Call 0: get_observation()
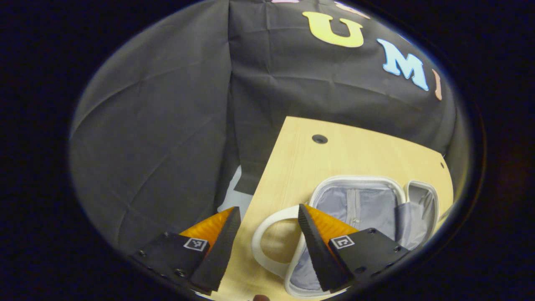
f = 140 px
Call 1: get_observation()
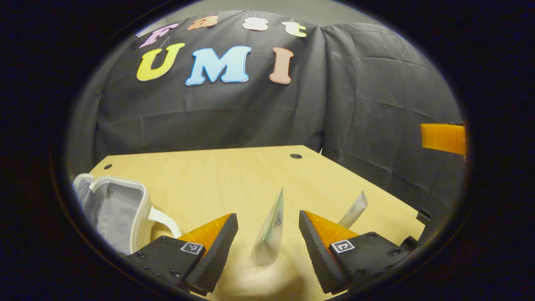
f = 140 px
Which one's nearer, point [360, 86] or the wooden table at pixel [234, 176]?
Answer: the wooden table at pixel [234, 176]
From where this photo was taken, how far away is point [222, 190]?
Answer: approximately 317 mm
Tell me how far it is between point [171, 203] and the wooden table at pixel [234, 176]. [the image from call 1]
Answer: approximately 211 mm
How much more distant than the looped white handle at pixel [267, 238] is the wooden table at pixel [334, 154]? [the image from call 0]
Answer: approximately 196 mm
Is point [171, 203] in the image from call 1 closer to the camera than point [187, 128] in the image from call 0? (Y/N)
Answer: Y
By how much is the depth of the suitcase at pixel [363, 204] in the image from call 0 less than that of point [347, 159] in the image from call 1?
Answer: 475 mm
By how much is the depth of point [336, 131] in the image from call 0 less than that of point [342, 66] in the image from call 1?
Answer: 86 mm
